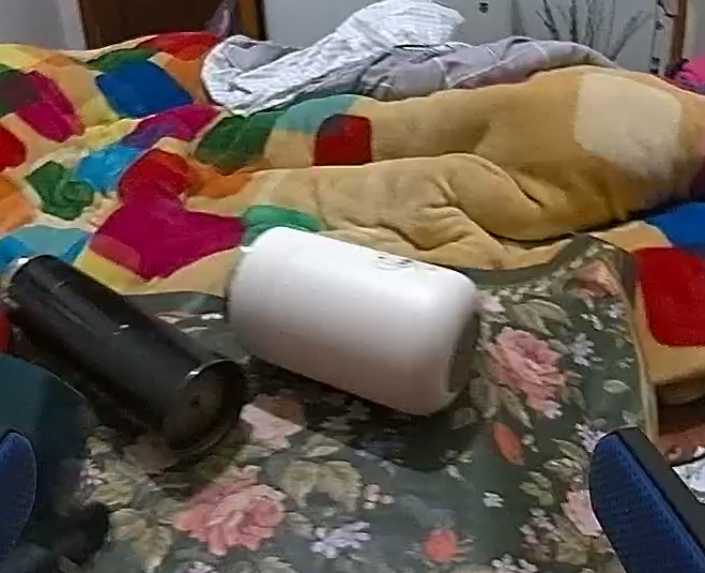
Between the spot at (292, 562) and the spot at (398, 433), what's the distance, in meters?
Just about 0.098 m.
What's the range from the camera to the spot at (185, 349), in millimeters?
It's about 348 mm away.
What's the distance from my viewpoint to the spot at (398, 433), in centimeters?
The camera is 36.9 cm from the spot at (398, 433).
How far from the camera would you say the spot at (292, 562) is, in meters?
Roughly 0.307 m.
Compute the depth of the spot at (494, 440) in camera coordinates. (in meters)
0.363 m or so.
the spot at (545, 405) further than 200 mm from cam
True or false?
true
